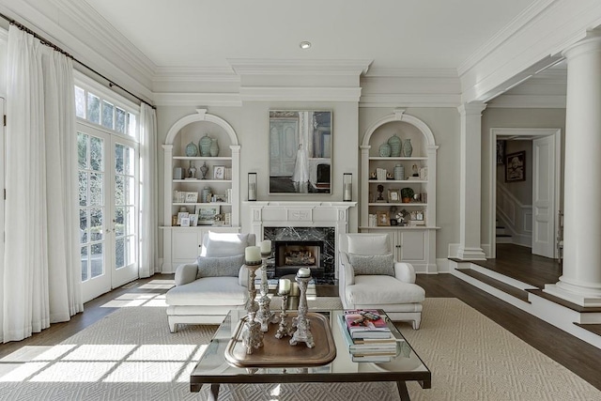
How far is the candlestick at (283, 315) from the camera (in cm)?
225.4
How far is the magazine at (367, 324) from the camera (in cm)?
233.5
